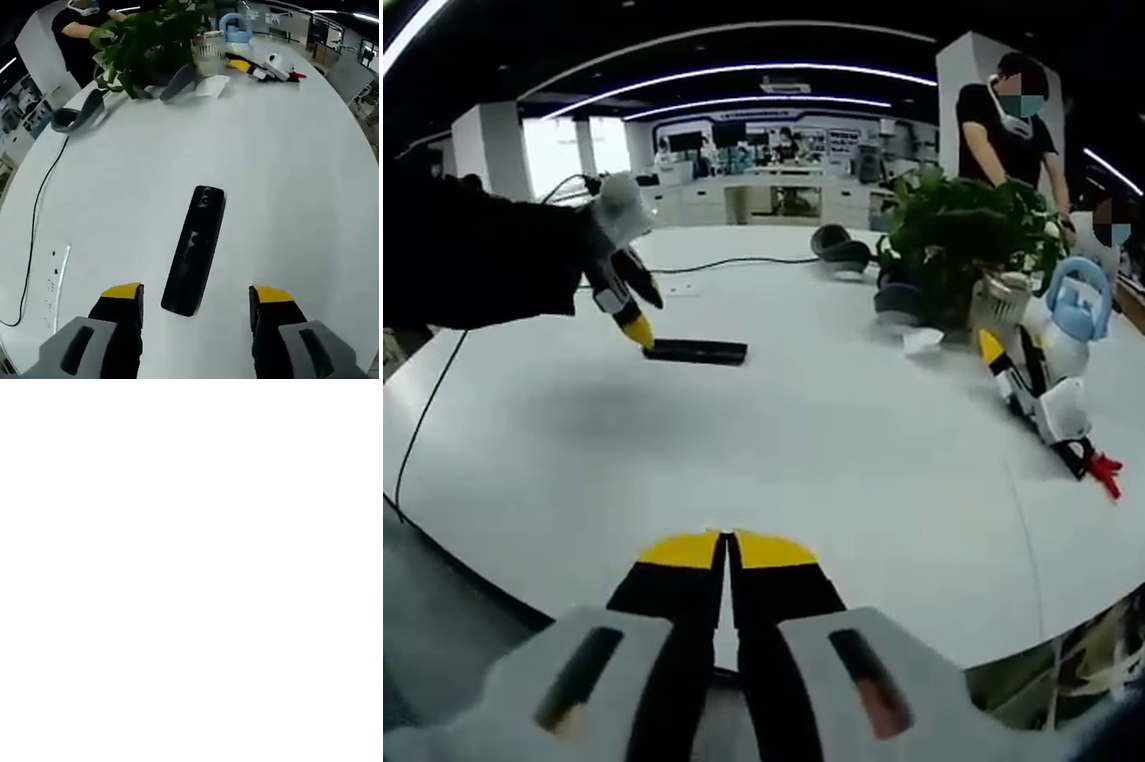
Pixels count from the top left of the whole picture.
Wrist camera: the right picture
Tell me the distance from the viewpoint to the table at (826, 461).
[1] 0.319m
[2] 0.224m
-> [1] 0.319m
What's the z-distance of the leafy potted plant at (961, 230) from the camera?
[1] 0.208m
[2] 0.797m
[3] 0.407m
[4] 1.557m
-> [3] 0.407m
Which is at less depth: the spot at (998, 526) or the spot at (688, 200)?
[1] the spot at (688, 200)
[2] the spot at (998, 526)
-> [2] the spot at (998, 526)
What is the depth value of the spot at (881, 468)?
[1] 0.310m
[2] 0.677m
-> [1] 0.310m
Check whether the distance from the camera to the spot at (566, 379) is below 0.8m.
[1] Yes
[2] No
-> [1] Yes
